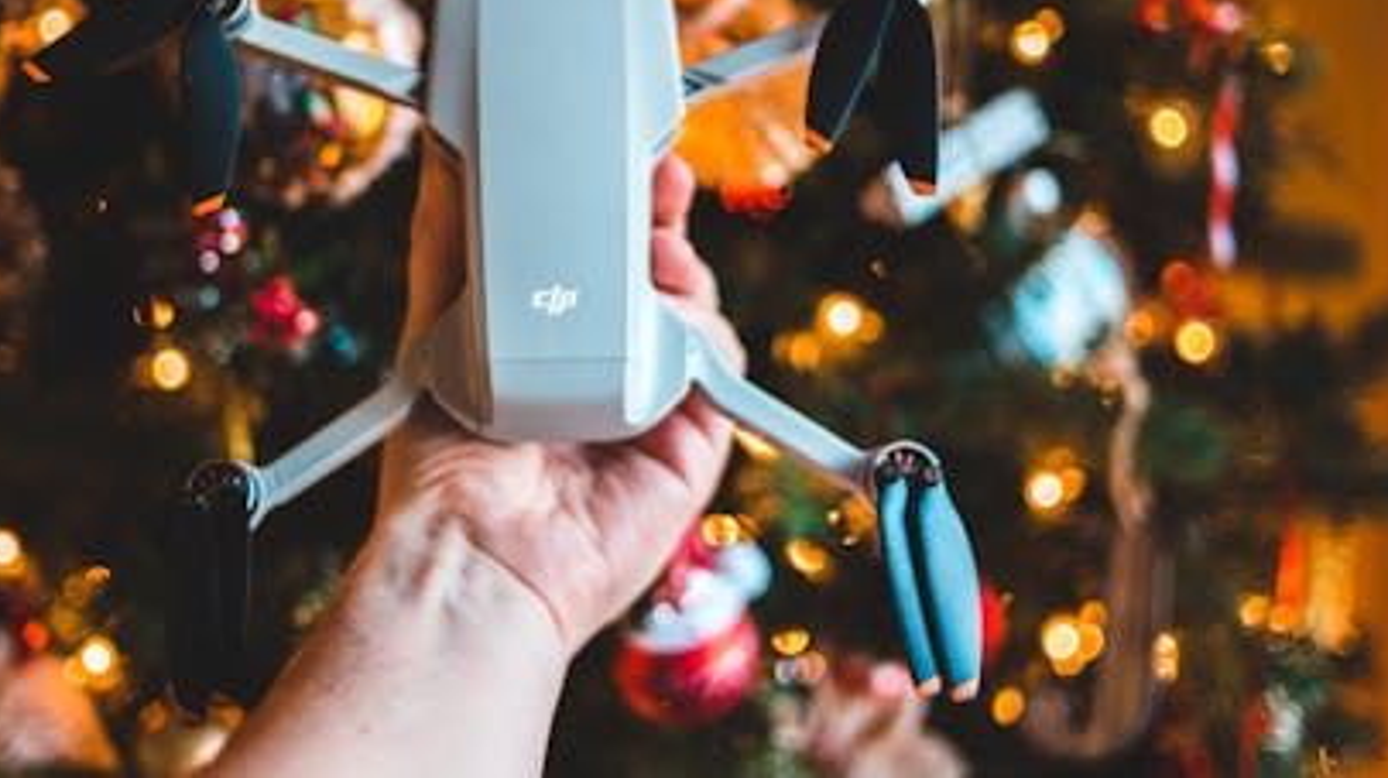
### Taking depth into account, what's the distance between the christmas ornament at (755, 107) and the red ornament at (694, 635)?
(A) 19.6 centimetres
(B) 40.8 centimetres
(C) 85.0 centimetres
(A) 19.6 centimetres

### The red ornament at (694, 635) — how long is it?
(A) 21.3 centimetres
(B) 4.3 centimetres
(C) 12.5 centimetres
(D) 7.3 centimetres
(D) 7.3 centimetres

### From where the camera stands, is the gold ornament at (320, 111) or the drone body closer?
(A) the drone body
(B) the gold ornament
(A) the drone body

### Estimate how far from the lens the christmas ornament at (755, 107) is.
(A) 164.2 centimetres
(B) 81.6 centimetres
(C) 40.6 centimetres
(B) 81.6 centimetres

